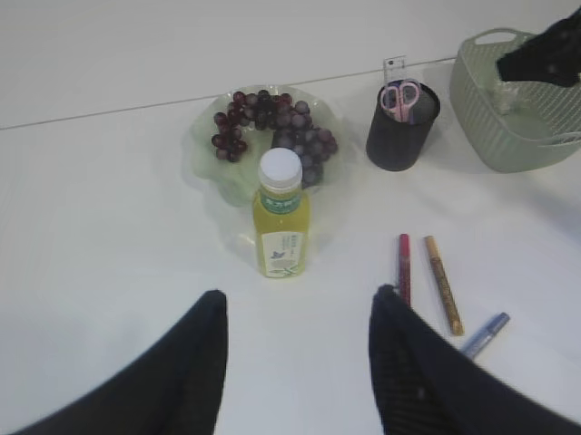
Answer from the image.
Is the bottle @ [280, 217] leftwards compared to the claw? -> Yes
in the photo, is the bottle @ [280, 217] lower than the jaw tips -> No
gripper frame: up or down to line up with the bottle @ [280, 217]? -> Down
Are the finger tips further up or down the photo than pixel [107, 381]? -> Up
